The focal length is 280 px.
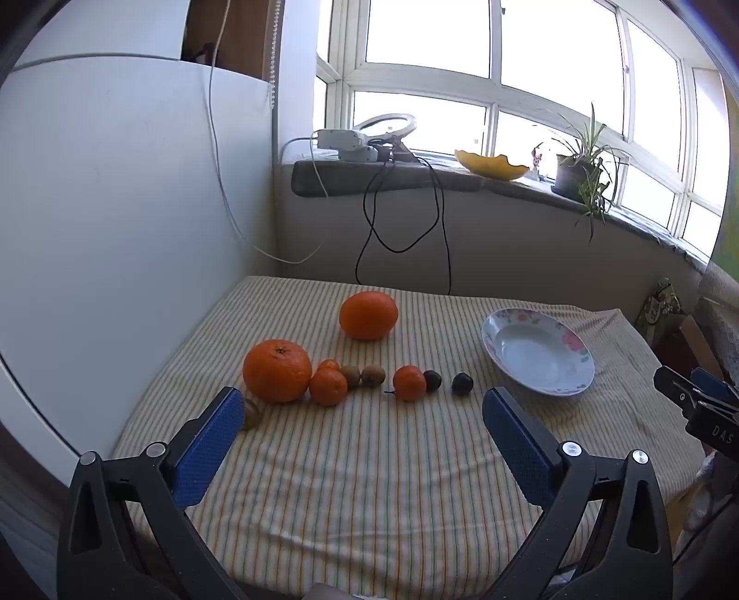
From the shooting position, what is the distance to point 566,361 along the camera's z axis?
0.321 m

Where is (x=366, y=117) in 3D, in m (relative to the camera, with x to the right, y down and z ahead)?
(0.013, -0.894, 1.124)

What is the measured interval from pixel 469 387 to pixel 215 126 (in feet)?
1.663

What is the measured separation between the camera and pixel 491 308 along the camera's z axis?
1.468 feet

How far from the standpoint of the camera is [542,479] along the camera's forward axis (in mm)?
56

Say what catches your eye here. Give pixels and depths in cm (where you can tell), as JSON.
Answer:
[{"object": "white panel", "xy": [115, 207]}, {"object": "floral white plate", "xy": [537, 353], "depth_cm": 34.6}]

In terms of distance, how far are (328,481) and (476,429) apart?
0.507 feet

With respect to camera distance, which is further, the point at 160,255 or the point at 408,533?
the point at 160,255

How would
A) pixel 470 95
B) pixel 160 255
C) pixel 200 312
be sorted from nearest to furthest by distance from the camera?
pixel 160 255, pixel 200 312, pixel 470 95

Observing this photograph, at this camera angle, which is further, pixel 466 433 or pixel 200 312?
pixel 200 312

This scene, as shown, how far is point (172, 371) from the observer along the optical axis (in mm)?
296

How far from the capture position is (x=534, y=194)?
526 millimetres

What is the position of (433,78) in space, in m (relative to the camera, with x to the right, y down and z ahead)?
(0.311, -1.022, 0.936)

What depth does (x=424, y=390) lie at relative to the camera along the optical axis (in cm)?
28.3

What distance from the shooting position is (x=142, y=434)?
214mm

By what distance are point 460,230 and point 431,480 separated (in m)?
0.527

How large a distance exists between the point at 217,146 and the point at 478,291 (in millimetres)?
645

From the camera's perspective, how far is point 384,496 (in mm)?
198
